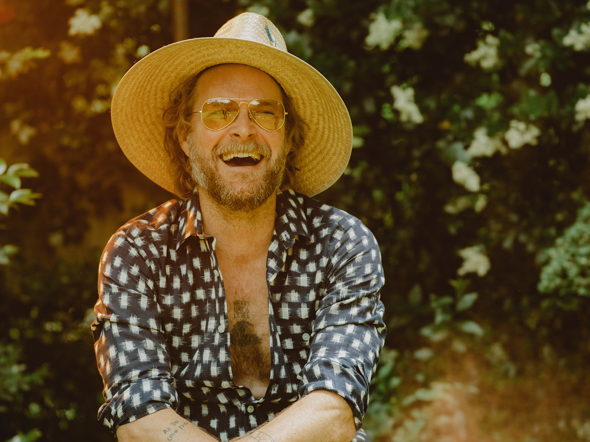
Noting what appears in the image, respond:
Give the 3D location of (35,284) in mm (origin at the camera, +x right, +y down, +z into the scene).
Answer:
(-1709, 418, 3252)

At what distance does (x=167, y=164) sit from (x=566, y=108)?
2201 mm

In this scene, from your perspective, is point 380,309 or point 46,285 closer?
point 380,309

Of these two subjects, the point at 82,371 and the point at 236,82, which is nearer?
the point at 236,82

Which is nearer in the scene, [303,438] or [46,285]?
[303,438]

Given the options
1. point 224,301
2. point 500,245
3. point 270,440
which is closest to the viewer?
point 270,440

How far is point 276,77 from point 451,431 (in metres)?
2.48

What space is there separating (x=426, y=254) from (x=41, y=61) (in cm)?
266

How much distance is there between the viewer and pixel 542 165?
9.85 ft

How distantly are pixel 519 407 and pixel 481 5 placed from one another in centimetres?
250

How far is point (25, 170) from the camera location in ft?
7.55

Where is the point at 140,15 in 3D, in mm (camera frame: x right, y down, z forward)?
(-887, -1180, 2826)

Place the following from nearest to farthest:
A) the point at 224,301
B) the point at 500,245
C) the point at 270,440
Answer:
the point at 270,440 < the point at 224,301 < the point at 500,245

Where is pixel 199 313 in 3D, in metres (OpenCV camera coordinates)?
(-0.34, 0.33, 1.77)

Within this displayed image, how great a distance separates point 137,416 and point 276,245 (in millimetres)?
745

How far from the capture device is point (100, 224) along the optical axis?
348 cm

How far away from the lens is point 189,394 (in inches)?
68.4

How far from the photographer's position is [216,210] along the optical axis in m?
1.97

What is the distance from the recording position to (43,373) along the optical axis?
9.59 ft

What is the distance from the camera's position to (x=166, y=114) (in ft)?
6.99

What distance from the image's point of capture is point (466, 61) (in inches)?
113

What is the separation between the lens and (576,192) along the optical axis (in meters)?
2.89

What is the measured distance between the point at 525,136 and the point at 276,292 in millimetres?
1828
